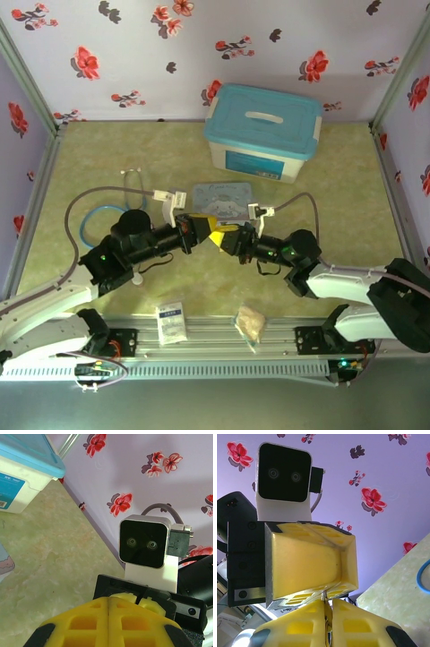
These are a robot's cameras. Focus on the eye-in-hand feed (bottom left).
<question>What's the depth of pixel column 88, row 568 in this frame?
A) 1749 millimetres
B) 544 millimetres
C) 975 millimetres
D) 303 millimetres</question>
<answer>B</answer>
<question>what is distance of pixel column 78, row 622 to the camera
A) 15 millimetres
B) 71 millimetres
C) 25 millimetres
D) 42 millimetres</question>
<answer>B</answer>
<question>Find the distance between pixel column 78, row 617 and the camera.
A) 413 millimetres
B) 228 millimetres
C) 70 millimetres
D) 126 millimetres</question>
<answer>C</answer>
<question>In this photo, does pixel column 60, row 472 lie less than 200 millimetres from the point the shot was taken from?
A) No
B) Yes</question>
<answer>A</answer>
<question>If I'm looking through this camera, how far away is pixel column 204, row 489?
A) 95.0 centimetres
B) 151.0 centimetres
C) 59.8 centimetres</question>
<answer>C</answer>
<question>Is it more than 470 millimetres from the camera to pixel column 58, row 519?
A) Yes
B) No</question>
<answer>A</answer>
